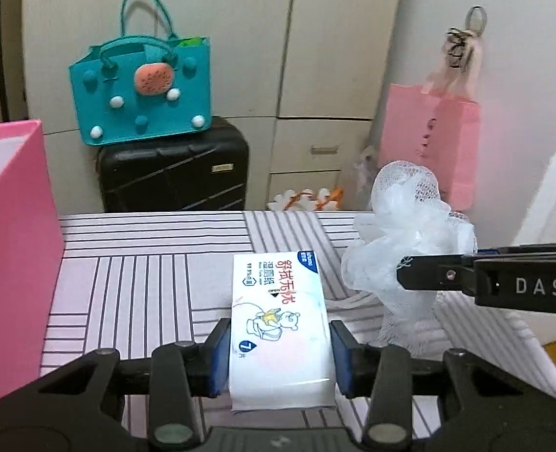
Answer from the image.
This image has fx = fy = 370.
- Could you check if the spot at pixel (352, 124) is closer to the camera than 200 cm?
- Yes.
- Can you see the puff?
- Yes.
